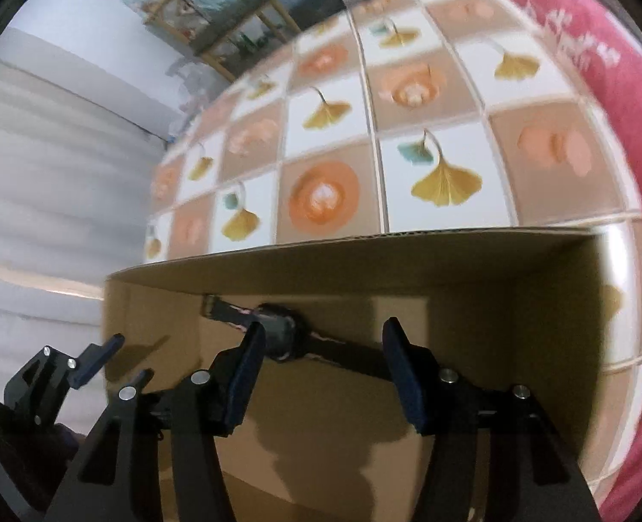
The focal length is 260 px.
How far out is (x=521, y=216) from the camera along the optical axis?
137 millimetres

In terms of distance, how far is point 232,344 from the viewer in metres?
0.235

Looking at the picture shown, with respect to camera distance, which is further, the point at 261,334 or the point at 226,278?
the point at 226,278

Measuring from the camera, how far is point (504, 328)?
13.4 cm

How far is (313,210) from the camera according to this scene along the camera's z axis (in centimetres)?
22.0

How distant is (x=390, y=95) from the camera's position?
0.669ft

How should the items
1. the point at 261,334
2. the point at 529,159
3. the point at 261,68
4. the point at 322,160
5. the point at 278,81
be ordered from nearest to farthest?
1. the point at 261,334
2. the point at 529,159
3. the point at 322,160
4. the point at 278,81
5. the point at 261,68

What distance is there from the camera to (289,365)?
0.661 feet

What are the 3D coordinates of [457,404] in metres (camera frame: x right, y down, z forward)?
(0.040, 0.042, 0.061)

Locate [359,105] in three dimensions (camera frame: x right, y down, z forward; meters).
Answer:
(0.037, -0.149, 0.219)

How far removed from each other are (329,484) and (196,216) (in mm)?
327

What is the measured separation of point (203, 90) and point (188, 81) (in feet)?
0.674

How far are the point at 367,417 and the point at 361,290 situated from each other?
94 mm

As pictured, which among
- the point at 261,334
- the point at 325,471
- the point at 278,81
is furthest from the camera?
the point at 278,81

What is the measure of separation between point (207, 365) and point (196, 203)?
20.2 centimetres

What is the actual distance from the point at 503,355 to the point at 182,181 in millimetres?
426

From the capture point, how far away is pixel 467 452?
44mm

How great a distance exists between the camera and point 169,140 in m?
1.356

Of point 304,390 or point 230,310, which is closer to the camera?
point 304,390

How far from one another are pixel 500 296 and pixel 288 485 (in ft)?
0.790

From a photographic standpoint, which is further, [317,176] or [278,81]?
[278,81]

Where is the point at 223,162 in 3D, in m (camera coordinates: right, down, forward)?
(-0.122, -0.123, 0.299)

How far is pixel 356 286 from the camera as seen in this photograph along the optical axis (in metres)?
0.170
